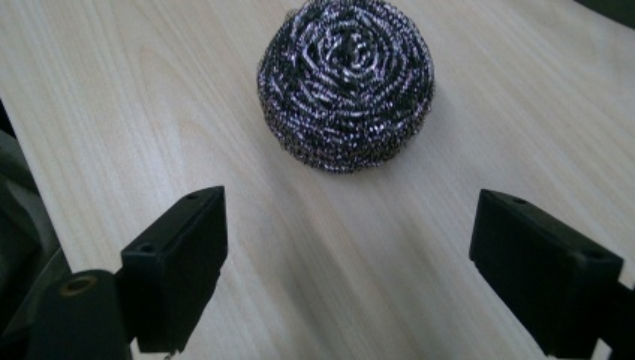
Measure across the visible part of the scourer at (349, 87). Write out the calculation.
True size ≈ 5.8 cm
Opposite edges: (258, 87), (433, 87)
Apparent size = 433 − 258 = 175 px
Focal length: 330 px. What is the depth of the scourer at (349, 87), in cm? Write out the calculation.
Distance from the camera = focal length × true size / apparent size = 330 × 5.8 / 175 = 10.9 cm
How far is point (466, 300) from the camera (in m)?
0.12
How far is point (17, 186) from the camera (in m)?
0.24
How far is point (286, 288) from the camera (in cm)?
12.8
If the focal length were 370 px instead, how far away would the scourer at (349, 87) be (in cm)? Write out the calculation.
Distance from the camera = focal length × true size / apparent size = 370 × 5.8 / 175 = 12.3 cm
